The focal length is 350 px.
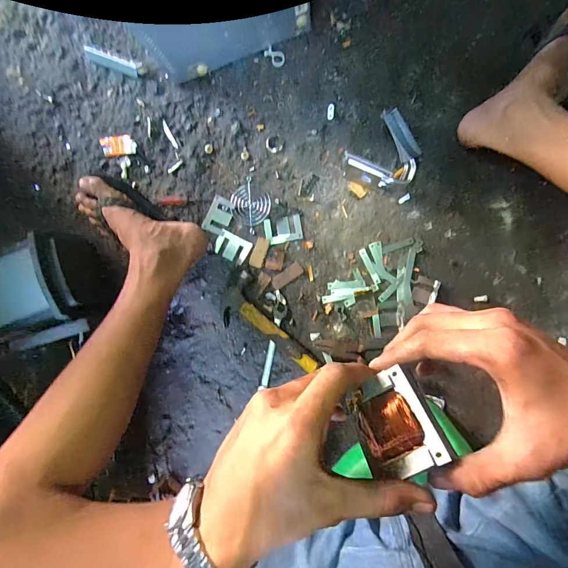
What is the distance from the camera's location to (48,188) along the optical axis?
68.7 cm

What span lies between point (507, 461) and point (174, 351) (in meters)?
0.556

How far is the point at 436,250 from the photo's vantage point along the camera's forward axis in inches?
23.95

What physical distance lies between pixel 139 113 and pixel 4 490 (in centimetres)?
62.4

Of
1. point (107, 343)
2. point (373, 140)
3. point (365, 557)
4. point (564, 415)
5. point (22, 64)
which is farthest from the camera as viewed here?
point (22, 64)

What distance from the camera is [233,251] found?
643 millimetres

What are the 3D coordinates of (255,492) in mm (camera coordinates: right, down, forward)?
(-17, 121, 206)

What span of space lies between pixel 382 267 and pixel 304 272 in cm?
13.5

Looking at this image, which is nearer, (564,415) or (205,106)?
(564,415)

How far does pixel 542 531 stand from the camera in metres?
0.314

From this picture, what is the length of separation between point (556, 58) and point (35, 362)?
1.005 meters

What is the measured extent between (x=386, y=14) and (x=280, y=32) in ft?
0.611

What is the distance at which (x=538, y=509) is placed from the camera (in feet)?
1.053

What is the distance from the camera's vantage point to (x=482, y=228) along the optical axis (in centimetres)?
60.0

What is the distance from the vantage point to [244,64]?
65.5 cm

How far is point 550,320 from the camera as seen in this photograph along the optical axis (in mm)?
590

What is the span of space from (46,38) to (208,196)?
0.465 meters

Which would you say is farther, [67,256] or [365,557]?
[67,256]

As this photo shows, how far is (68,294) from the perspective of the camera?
0.540 m

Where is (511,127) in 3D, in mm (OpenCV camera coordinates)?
(321, -221, 499)

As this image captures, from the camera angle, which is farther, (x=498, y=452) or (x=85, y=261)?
(x=85, y=261)

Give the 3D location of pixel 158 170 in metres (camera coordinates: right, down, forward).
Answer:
(-0.239, -0.217, 0.674)

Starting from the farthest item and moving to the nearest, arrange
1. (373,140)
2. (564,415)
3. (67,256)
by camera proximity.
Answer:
(373,140)
(67,256)
(564,415)
